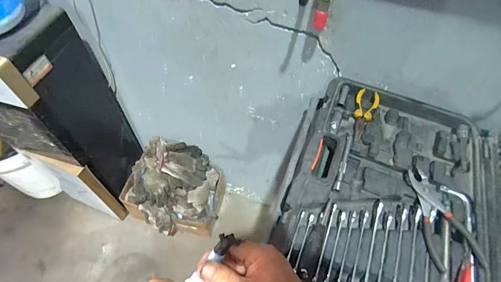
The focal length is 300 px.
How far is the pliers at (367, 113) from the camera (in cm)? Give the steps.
Edge pixels: (374, 92), (359, 138)
Physical size parallel to the image plane ≈ 11.4 cm
Size in the image = √((374 − 359)² + (138 − 92)²) = 48 px
Distance = focal length × physical size ÷ size in the image = 300 × 11.4 ÷ 48 = 71.2 cm
